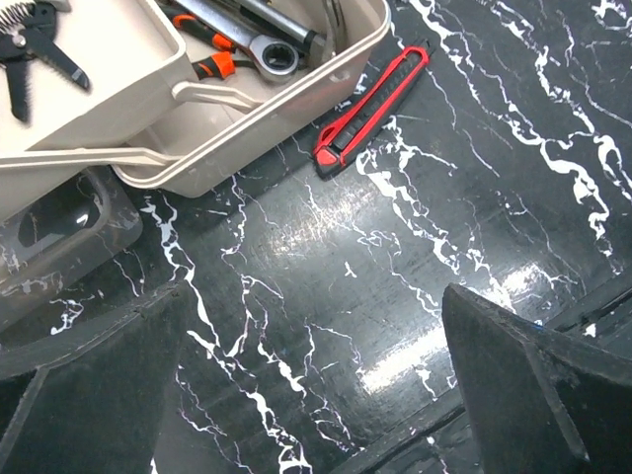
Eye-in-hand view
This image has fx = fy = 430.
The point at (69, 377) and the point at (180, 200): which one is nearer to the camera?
the point at (69, 377)
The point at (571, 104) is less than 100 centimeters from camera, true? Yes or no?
yes
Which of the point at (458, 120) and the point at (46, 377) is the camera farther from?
the point at (458, 120)
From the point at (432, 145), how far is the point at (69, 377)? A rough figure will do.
36 centimeters
